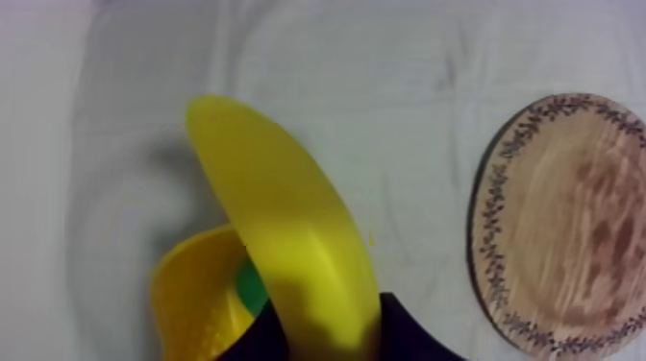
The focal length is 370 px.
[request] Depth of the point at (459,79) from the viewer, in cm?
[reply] 40 cm or so.
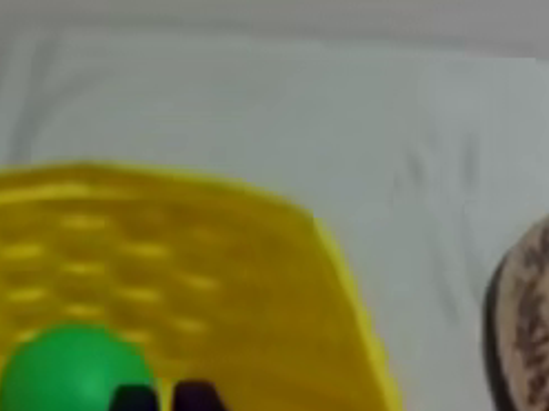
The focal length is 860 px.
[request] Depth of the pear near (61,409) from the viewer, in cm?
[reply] 30 cm or so.
